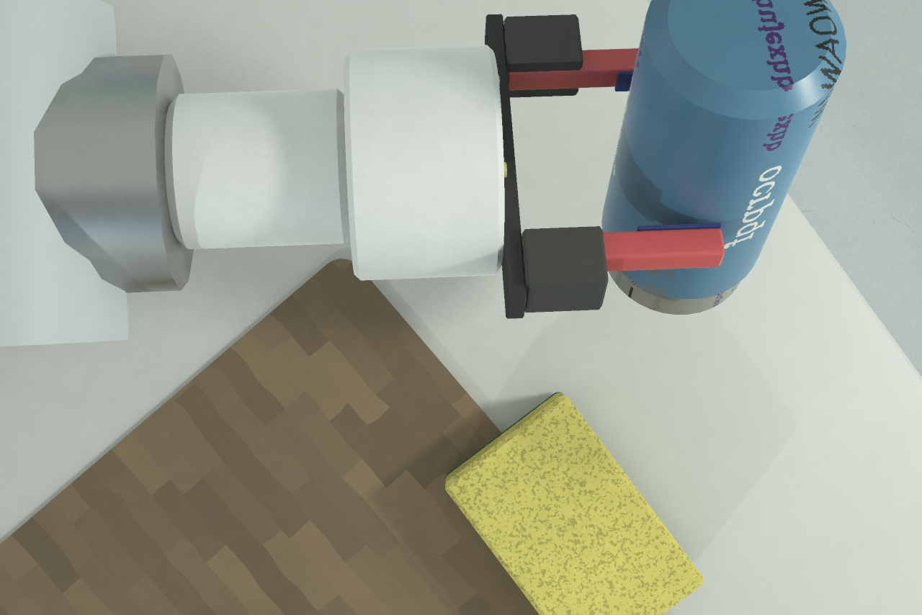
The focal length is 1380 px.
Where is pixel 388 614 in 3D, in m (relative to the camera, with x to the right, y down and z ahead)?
(-0.033, 0.139, 0.625)

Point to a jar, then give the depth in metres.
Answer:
(718, 131), 0.407 metres

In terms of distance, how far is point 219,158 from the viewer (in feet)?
1.44

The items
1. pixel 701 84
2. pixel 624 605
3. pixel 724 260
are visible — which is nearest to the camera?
pixel 701 84

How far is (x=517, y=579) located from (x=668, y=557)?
0.07 metres

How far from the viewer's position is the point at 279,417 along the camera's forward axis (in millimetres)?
625

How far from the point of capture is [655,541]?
0.59 meters

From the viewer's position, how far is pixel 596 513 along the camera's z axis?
59.3 cm

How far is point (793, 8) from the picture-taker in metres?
0.41

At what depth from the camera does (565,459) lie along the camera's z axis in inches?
23.35

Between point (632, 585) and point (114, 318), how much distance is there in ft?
0.86

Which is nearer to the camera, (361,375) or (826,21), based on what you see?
(826,21)

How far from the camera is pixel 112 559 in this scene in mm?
625

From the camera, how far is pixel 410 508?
0.62 m

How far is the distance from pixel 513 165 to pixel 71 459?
28.4 cm

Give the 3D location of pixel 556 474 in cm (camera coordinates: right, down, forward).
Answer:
(4.1, 7.2, 59.3)

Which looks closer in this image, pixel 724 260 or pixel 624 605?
pixel 724 260

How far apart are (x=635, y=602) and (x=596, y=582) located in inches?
0.75
